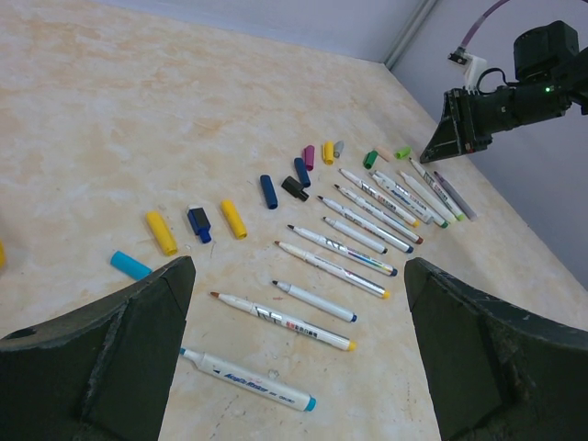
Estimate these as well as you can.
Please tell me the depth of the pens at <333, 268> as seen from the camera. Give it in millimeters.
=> 365 mm.
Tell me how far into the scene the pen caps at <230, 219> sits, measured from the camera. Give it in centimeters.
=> That's 34.8 cm.
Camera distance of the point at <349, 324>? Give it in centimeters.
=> Roughly 34.1 cm from the viewpoint.
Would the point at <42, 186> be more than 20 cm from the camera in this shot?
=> yes
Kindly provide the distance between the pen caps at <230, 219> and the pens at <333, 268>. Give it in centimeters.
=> 11.4 cm
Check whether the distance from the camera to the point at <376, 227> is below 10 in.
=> no
